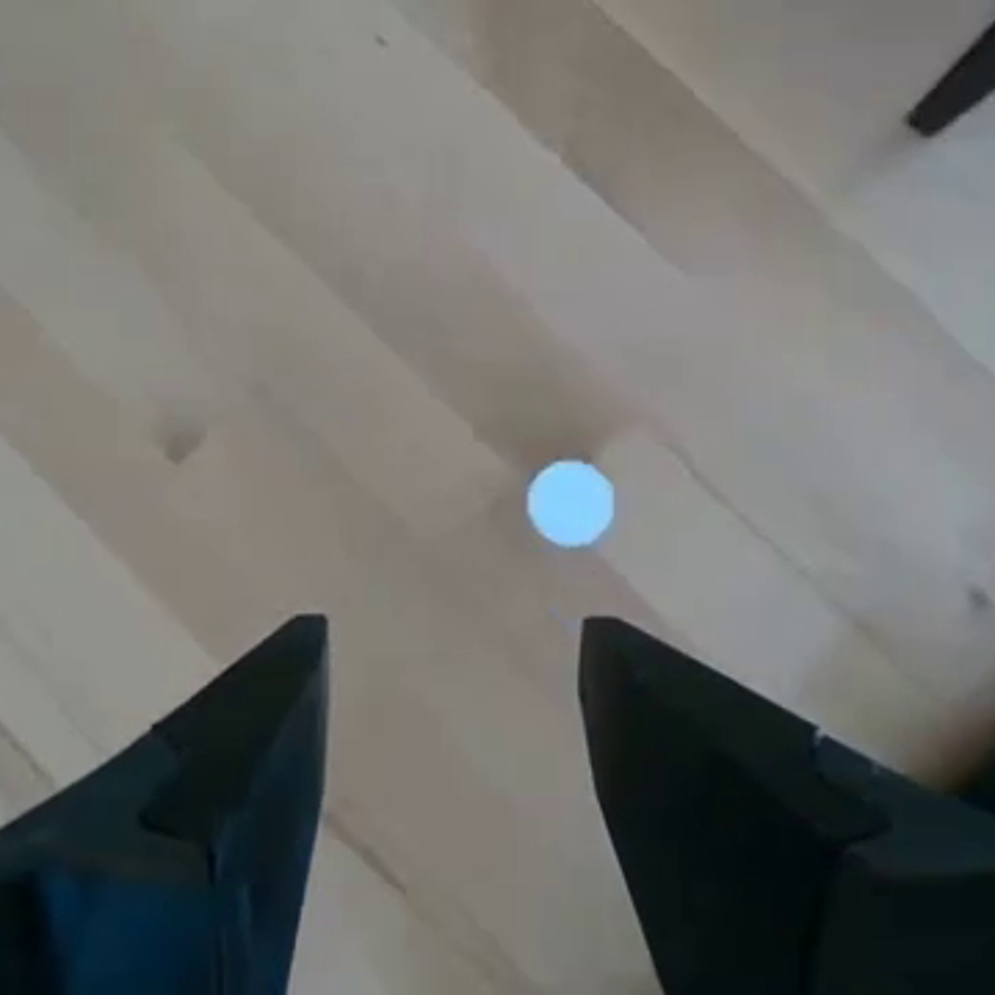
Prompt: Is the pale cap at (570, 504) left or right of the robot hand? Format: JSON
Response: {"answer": "right"}

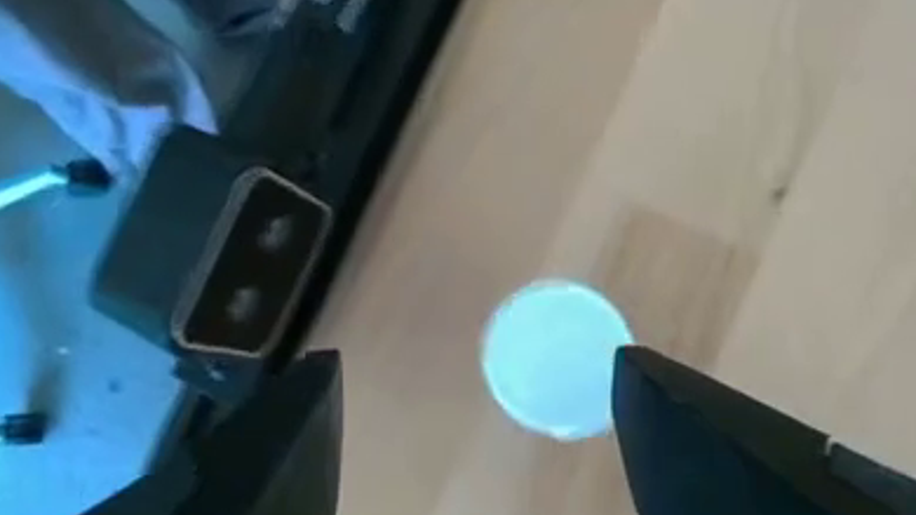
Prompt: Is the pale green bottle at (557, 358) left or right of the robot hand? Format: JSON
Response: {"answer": "right"}

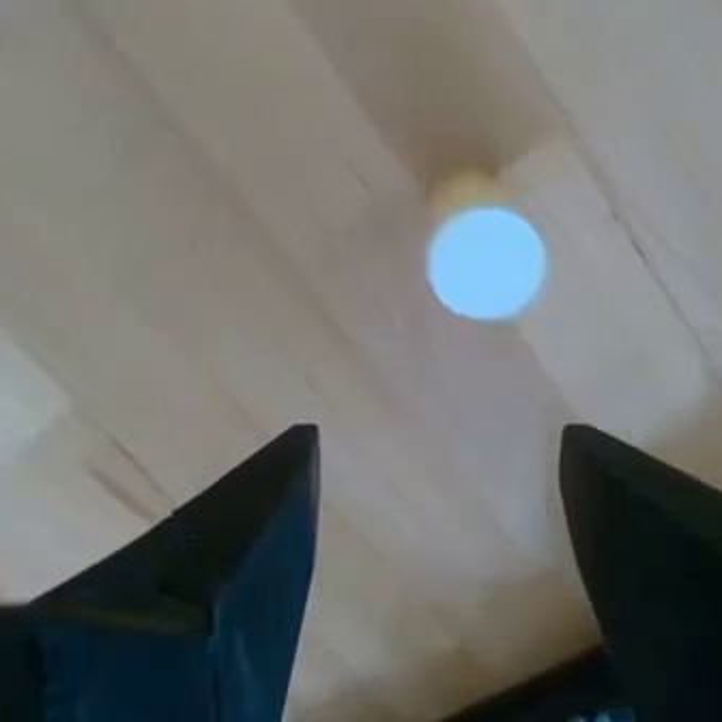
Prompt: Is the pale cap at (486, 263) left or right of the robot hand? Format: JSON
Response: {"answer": "right"}

